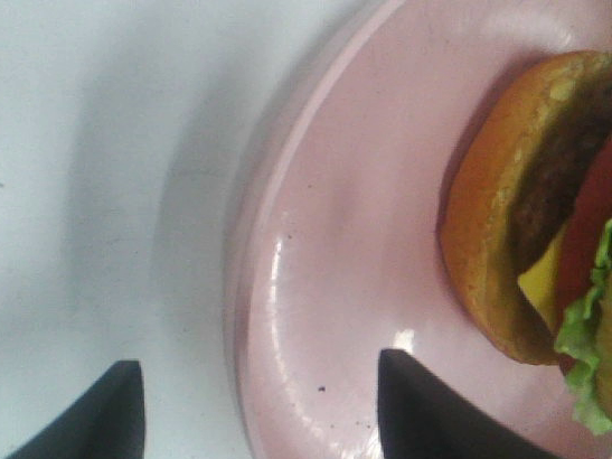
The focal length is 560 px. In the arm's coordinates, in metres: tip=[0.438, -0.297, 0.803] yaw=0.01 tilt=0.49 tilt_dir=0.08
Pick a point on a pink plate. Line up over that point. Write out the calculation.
Pink plate: pixel (337, 279)
Going straight down, the gripper lands at: (173, 310)
Gap right in the image ≈ 0.054 m
Gap up in the image ≈ 0.000 m
Image right, in the arm's axes = (cos(yaw), sin(yaw)) = (cos(0.01), sin(0.01)) = (1.000, 0.010)
Image up, in the arm's axes = (-sin(yaw), cos(yaw)) = (-0.010, 1.000)
Move = gap right * image right + gap up * image up = 0.054 * (1.000, 0.010) + 0.000 * (-0.010, 1.000) = (0.054, 0.001) m
Target = tip + move = (0.438, -0.297) + (0.054, 0.001) = (0.492, -0.296) m
Length of the move = sqrt(0.054^2 + 0.001^2) = 0.054 m
Lined up before the move (within 0.02 m)? 0.054 >= 0.02, so no
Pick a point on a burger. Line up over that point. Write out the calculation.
Burger: pixel (526, 228)
Going straight down, the gripper lands at: (173, 310)
Gap right in the image ≈ 0.097 m
Gap up in the image ≈ 0.020 m
Image right, in the arm's axes = (cos(yaw), sin(yaw)) = (cos(0.01), sin(0.01)) = (1.000, 0.010)
Image up, in the arm's axes = (-sin(yaw), cos(yaw)) = (-0.010, 1.000)
Move = gap right * image right + gap up * image up = 0.097 * (1.000, 0.010) + 0.020 * (-0.010, 1.000) = (0.097, 0.021) m
Target = tip + move = (0.438, -0.297) + (0.097, 0.021) = (0.535, -0.276) m
Length of the move = sqrt(0.097^2 + 0.021^2) = 0.099 m
Lined up before the move (within 0.02 m)? 0.099 >= 0.02, so no
